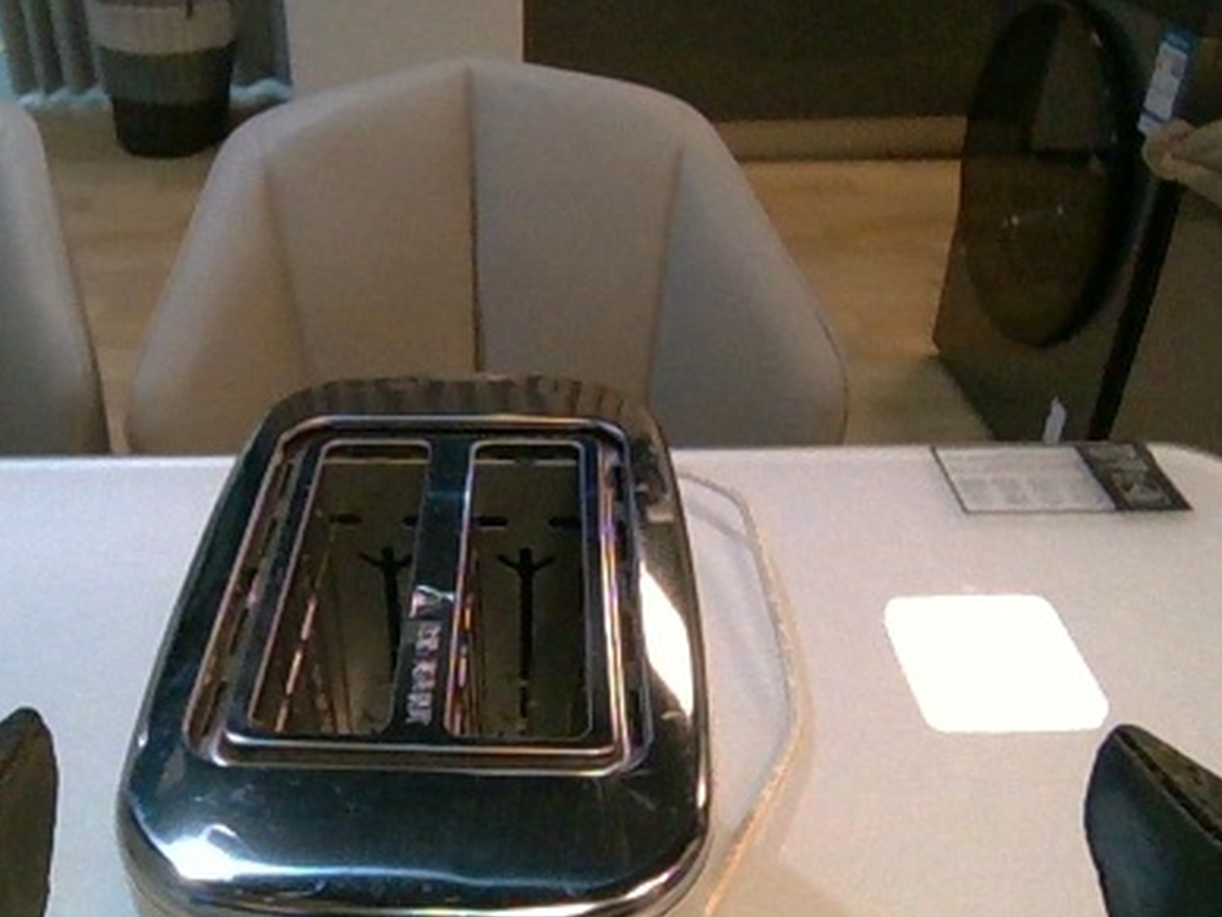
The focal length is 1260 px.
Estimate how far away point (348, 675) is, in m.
0.458
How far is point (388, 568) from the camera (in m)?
0.468
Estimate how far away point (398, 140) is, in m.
0.914
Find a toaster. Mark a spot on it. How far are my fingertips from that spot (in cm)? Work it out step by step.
Where the fingertips would meet: pixel (565, 762), depth ≈ 10.0 cm
Toaster: pixel (414, 798), depth ≈ 30.2 cm
Forward = object depth − fingertip depth = 30.2 − 10.0 = 20.2 cm
Right of the fingertips ≈ -2.1 cm
Down from the fingertips ≈ 5.4 cm
Distance = √(forward² + right² + down²) = √(20.2² + (-2.1)² + 5.4²) = 21.0 cm
